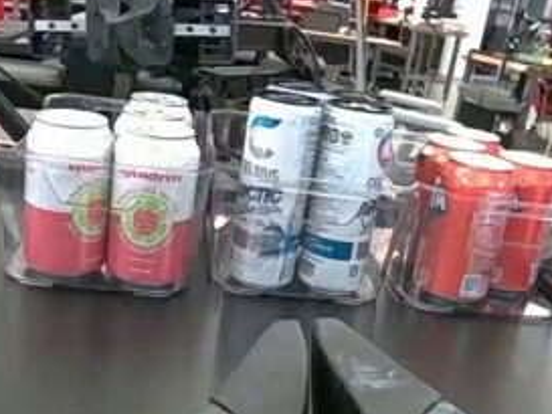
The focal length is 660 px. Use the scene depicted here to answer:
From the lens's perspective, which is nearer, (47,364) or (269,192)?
(47,364)

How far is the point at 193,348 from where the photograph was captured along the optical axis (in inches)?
18.07

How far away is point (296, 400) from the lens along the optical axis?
74 mm

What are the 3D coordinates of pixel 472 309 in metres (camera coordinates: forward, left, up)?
(0.585, -0.173, -0.092)

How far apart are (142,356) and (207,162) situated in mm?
170

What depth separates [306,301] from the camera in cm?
55.9

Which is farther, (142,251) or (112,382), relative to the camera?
(142,251)

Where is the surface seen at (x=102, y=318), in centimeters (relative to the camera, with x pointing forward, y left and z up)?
(47.8, 13.0, -8.3)

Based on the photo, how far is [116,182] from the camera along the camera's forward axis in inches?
19.75

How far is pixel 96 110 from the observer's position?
0.543m

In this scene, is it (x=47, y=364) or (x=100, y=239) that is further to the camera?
(x=100, y=239)

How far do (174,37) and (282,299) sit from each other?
24.4 centimetres

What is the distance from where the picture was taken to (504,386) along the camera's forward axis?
18.36 inches

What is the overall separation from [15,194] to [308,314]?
25.3cm

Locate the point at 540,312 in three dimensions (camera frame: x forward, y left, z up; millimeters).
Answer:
(592, -236, -95)

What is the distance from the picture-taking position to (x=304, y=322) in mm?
522

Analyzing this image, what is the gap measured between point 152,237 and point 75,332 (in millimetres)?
95

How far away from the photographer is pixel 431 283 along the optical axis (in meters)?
0.573

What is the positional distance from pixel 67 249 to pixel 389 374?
1.499 ft

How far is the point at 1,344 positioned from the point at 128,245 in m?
0.127

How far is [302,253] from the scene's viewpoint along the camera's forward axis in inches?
21.70
